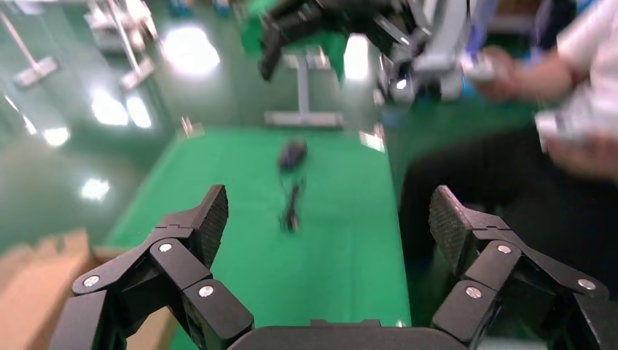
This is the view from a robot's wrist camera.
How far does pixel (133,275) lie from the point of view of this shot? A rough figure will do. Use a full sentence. The range from the camera to pixel (133,275) is 10 cm.
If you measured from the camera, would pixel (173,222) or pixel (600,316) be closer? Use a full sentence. Of pixel (173,222) and pixel (600,316), the shallower in depth is pixel (600,316).
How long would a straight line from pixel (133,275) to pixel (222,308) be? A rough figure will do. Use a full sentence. Taking depth into account, pixel (133,275) and pixel (222,308) are 4 cm apart.
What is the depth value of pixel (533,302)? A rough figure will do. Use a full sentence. Pixel (533,302) sits 10 cm from the camera.
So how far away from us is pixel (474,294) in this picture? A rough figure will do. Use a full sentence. Looking through the camera, pixel (474,294) is about 8 cm away.
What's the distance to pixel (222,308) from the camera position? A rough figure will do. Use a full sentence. The range from the camera to pixel (222,308) is 8 cm.
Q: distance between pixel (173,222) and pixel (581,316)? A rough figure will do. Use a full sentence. From pixel (173,222) to pixel (581,316) it is 13 cm.
